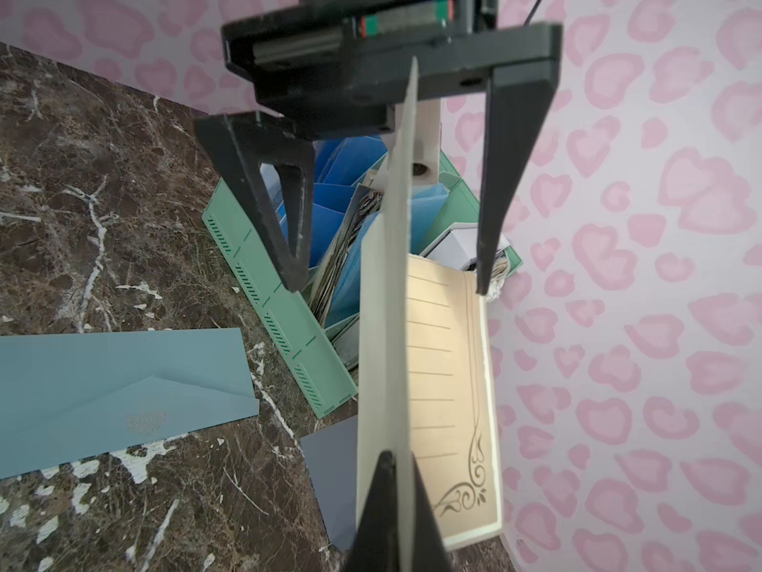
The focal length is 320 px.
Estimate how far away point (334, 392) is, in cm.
40.8
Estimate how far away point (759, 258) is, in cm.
39.1
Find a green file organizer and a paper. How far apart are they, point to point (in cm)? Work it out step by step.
Green file organizer: at (294, 328), depth ≈ 42.3 cm
Paper: at (62, 398), depth ≈ 27.9 cm
Difference across the image ≈ 16.3 cm
Depth difference = 42.3 - 27.9 = 14.4 cm
Distance = √(difference across the image² + depth difference²) = √(16.3² + 14.4²) = 21.7 cm
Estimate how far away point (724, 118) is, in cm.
40.3
